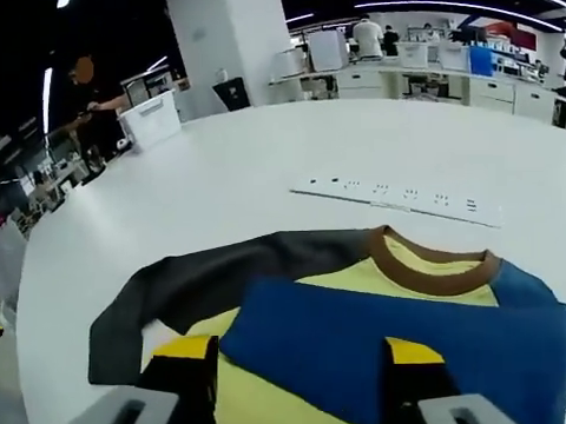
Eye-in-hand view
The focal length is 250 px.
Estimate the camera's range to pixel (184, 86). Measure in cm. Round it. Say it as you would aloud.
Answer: two hundred seventy-nine centimetres
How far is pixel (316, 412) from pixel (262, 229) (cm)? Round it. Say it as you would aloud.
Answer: twenty-three centimetres
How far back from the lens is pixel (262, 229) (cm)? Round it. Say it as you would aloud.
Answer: thirty-one centimetres
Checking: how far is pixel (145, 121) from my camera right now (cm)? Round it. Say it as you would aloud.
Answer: ninety-five centimetres
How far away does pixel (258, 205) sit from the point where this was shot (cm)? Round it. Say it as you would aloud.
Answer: thirty-six centimetres
